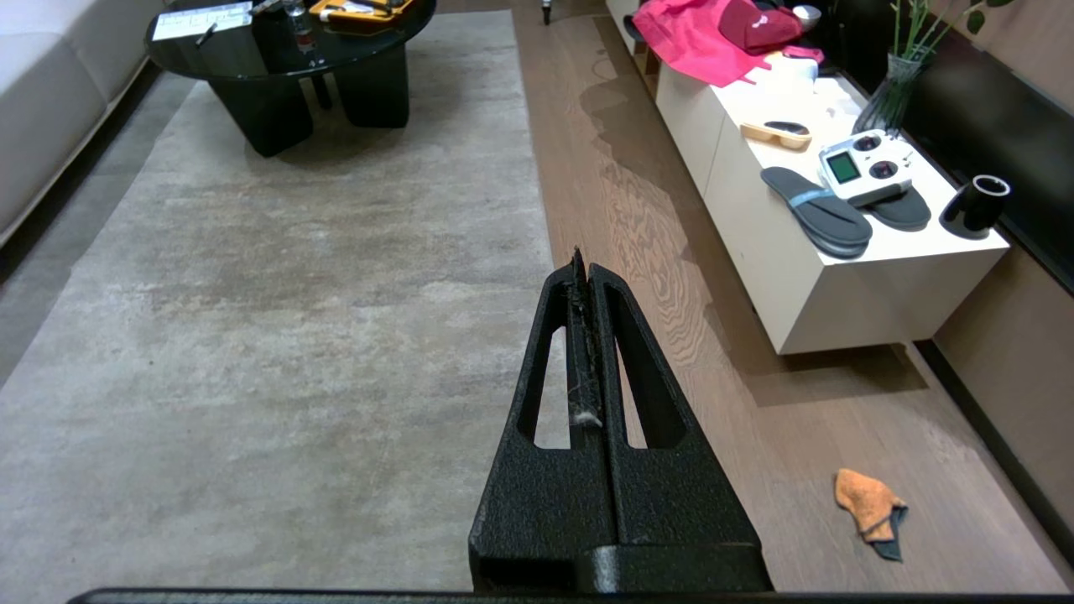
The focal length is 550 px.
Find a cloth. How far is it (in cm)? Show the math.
Pixel: (868, 509)
Endpoints: (857, 528), (892, 491)
Span in pixels = sqrt((892 - 857)^2 + (528 - 491)^2) = 51 px
Physical span: about 10.2 cm
Distance = focal length * physical span / span in pixels = 550 * 10.2 / 51 = 110.0 cm
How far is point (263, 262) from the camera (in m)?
1.641
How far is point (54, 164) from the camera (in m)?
1.759
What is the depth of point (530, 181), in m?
1.882
